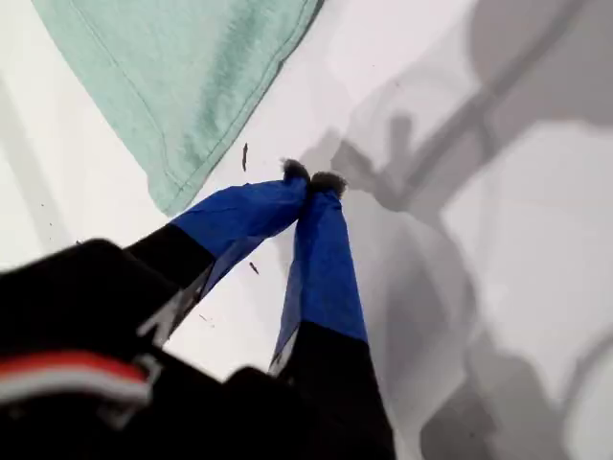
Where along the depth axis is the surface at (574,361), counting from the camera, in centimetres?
Somewhere near 17.5 cm.
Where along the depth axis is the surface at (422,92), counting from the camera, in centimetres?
Somewhere near 17.3 cm.
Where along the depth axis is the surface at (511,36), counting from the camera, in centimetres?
Somewhere near 15.3 cm.
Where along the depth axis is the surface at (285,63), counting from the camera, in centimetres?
Somewhere near 19.9 cm.
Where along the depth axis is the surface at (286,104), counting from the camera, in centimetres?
Somewhere near 20.5 cm.
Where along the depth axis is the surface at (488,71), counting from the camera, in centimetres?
Somewhere near 16.0 cm.
